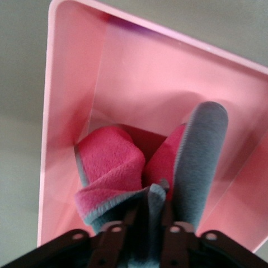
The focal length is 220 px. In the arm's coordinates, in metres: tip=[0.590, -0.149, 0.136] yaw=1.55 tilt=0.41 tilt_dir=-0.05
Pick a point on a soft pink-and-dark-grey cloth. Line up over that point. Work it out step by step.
Soft pink-and-dark-grey cloth: at (154, 174)
Spot straight below the gripper: (152, 214)
Offset right in the image ≈ -0.002 m
Offset up in the image ≈ -0.007 m (as if seen from straight overhead; perspective puts the point's pixel above the landing spot)
Image right, in the arm's axes = (cos(yaw), sin(yaw)) = (cos(1.55), sin(1.55)) = (0.021, 1.000)
Image up, in the arm's axes = (-sin(yaw), cos(yaw)) = (-1.000, 0.021)
Move = offset right × image right + offset up × image up = -0.002 × (0.021, 1.000) + (-0.007) × (-1.000, 0.021) = (0.007, -0.002) m
Target = tip + move = (0.590, -0.149) + (0.007, -0.002) = (0.597, -0.151) m
Distance to move = √(0.007² + (-0.002)²) = 0.007 m
Lined up before the move (within 0.02 m)? 0.007 < 0.02, so yes
